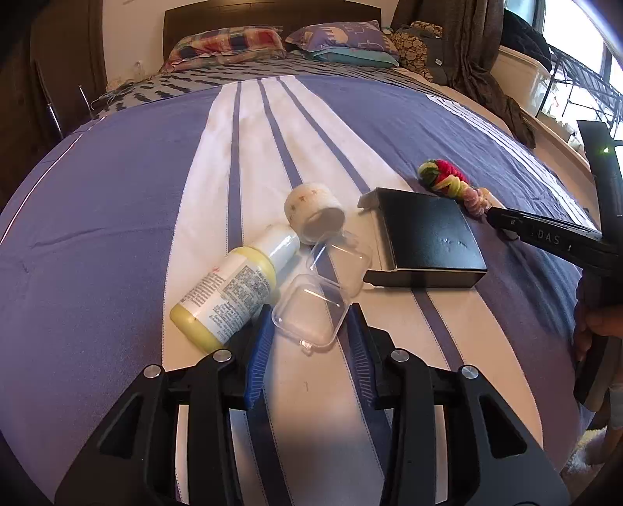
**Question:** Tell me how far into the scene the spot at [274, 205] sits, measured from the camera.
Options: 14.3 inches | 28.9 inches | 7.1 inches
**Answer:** 7.1 inches

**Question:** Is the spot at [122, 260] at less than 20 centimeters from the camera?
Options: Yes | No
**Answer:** Yes

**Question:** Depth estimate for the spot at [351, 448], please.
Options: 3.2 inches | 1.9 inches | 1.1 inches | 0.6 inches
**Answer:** 3.2 inches

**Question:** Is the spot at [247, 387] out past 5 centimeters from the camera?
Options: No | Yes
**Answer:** Yes

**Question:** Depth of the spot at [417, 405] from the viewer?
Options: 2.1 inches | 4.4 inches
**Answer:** 2.1 inches

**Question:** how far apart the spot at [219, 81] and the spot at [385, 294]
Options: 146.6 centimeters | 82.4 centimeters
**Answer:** 82.4 centimeters

